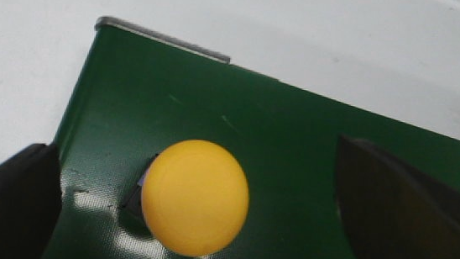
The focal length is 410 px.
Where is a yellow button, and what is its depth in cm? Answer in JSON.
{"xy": [195, 188], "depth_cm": 13.6}
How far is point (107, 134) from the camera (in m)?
0.216
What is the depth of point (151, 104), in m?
0.226
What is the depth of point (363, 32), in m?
0.356
